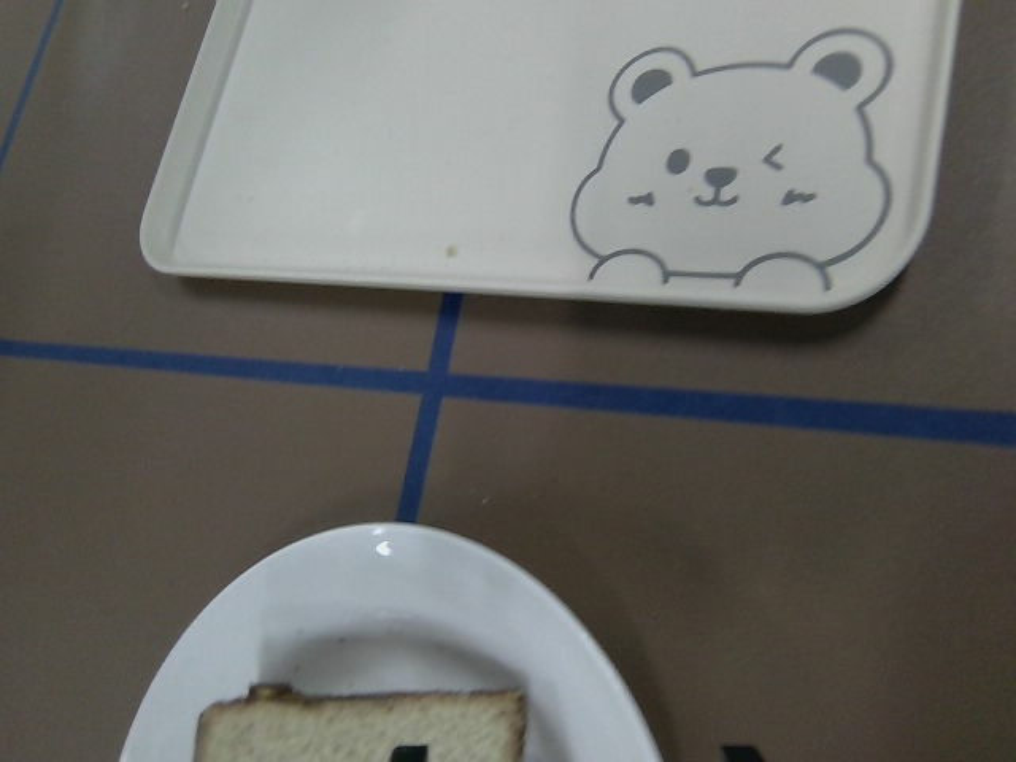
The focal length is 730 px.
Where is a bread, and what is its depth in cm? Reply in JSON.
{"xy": [270, 726], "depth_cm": 24.3}
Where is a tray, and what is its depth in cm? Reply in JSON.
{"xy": [675, 151], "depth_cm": 29.0}
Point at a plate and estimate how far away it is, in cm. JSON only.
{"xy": [369, 607], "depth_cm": 26.9}
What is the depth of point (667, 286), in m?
0.275
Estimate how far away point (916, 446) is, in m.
0.229
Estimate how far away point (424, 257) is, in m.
0.329
